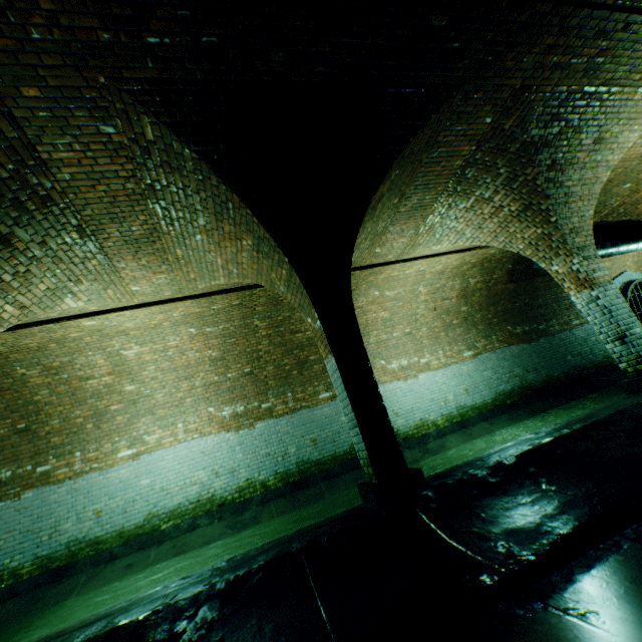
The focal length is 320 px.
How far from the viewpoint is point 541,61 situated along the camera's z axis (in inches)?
159

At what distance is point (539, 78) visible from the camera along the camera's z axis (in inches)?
168

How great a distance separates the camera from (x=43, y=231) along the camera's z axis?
4027 millimetres

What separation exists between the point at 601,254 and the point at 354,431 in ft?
35.6

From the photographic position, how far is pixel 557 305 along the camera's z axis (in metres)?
12.0

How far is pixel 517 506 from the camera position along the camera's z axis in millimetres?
3090

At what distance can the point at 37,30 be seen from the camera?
2439 millimetres

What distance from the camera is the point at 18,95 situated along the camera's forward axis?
9.34 ft

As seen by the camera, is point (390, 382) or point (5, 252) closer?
point (5, 252)

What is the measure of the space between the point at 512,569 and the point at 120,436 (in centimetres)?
818

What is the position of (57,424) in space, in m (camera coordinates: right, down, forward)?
(-6.01, 2.37, 7.33)

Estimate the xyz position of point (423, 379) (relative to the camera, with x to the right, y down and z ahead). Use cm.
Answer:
(314, 179, 980)

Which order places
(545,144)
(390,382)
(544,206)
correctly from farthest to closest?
(390,382) > (544,206) > (545,144)

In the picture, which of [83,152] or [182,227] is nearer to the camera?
[83,152]

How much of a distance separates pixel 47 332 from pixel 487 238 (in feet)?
29.4

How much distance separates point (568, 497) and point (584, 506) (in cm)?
24

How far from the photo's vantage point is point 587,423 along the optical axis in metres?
4.27

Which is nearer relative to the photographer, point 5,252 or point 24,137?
point 24,137

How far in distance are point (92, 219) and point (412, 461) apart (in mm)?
8171

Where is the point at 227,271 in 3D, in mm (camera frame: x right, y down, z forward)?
(-1640, -868, 5613)

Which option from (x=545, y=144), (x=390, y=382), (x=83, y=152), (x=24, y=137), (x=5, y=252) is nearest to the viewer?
(x=24, y=137)

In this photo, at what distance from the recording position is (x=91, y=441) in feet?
24.4

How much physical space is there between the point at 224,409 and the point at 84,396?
3148mm
